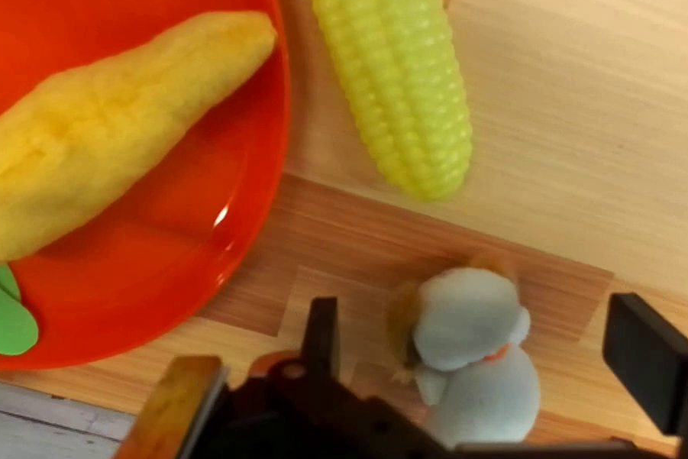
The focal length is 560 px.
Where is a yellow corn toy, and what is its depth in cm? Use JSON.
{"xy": [405, 98], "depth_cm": 14.9}
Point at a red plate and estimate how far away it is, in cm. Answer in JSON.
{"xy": [199, 258], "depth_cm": 18.7}
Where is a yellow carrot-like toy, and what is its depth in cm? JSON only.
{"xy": [76, 140], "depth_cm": 14.4}
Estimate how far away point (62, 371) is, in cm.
20.2
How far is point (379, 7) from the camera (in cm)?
13.9
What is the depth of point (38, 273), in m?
0.19
